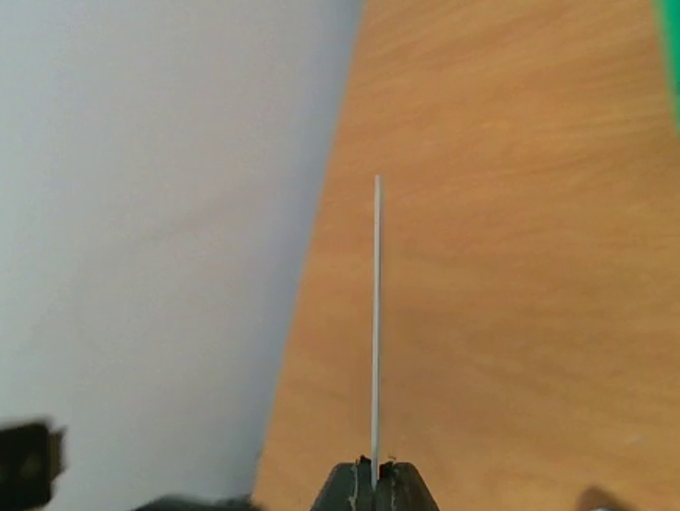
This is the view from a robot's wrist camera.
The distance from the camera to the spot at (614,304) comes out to 337 mm.
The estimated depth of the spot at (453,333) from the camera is 454 mm.
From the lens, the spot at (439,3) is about 586 mm away.
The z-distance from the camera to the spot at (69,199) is 668 mm.
